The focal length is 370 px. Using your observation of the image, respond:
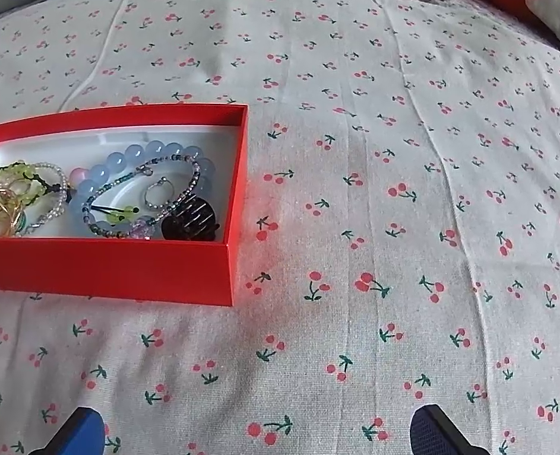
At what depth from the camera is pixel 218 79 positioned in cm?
28.8

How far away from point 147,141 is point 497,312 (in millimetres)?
220

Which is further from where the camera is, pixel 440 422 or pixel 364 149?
pixel 364 149

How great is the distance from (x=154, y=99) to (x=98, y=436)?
23.9 cm

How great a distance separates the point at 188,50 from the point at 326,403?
0.315 meters

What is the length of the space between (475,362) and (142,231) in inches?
6.78

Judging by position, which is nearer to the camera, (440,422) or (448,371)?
(440,422)

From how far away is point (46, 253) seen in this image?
14.1 cm

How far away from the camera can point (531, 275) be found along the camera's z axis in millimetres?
199

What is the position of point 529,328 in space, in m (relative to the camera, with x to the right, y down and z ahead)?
(0.149, 0.051, 0.175)

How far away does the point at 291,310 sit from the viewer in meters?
0.175

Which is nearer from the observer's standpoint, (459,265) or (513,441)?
(513,441)

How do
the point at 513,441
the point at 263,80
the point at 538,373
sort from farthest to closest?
the point at 263,80 → the point at 538,373 → the point at 513,441

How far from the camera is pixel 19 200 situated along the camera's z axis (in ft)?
0.537

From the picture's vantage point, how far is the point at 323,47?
13.02 inches

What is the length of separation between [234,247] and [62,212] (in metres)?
0.093

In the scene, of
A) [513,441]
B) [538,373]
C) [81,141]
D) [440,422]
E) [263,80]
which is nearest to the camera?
[440,422]

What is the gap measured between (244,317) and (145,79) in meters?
0.227

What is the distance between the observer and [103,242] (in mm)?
134

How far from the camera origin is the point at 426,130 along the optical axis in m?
0.275

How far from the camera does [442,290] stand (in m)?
0.186

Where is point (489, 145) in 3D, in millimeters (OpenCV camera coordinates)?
(180, -80, 278)

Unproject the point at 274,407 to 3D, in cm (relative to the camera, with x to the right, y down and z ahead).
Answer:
(-0.2, 7.7, 14.4)
